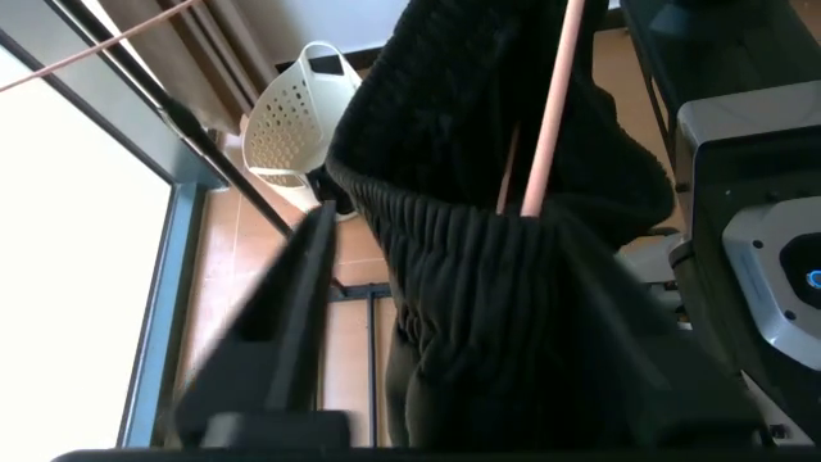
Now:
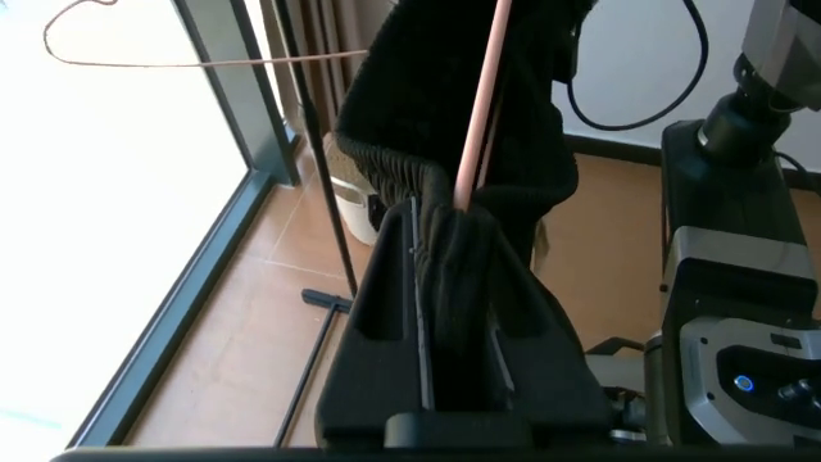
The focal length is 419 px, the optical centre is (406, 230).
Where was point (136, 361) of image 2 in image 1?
[134, 432]
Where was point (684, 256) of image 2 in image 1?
[700, 141]
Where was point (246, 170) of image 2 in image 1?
[169, 187]
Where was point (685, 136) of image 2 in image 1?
out of view
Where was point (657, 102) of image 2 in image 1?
out of view
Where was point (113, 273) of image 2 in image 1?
[65, 357]
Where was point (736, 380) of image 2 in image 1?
[810, 279]
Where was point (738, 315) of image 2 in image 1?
[784, 193]
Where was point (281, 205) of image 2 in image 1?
[223, 211]
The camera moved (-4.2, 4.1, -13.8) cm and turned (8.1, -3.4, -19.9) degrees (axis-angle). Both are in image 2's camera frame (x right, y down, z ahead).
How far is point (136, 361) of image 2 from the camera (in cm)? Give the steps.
Same point in image 1: (134, 432)
Lens distortion: small
With the camera's turn undone = (134, 432) rotated by (-8.1, 3.4, 19.9) degrees = (89, 392)
Parallax in x = 89 - 136 = -47 px
Pixels from centre = 89 - 406 = -317 px
Depth = (focal length * move right - pixels from centre * move ahead) / parallax = (419 * (-4.2) - (-317) * (-13.8)) / (-47) = (-1759.8 - 4374.6) / (-47) = -6134.4 / (-47) = 130.5 cm
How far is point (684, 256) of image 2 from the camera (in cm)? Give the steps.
Same point in image 1: (700, 141)
Lens distortion: small
With the camera's turn undone = (700, 141) rotated by (-8.1, 3.4, 19.9) degrees = (741, 311)
Parallax in x = 741 - 684 = 57 px
Pixels from centre = 741 - 406 = 335 px
Depth = (focal length * move right - pixels from centre * move ahead) / parallax = (419 * (-4.2) - 335 * (-13.8)) / 57 = (-1759.8 - (-4623)) / 57 = 2863.2 / 57 = 50.2 cm
